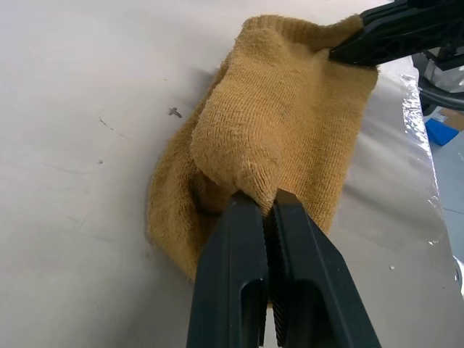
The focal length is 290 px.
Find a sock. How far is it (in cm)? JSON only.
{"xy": [254, 167], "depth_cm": 8.3}
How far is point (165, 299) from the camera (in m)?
0.100
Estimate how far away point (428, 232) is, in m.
0.160
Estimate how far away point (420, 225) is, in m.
0.162
